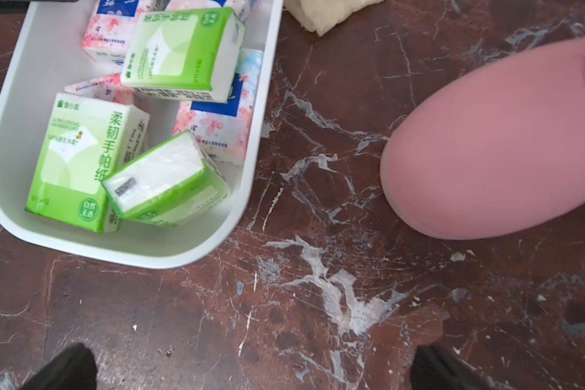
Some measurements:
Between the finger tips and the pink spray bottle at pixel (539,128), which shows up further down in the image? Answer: the finger tips
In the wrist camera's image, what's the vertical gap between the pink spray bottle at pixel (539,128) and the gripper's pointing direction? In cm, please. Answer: 4.6 up
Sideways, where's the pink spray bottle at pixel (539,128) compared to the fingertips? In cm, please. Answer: 10.0 right
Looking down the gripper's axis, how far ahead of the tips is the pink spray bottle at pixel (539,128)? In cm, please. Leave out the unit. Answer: 4.9
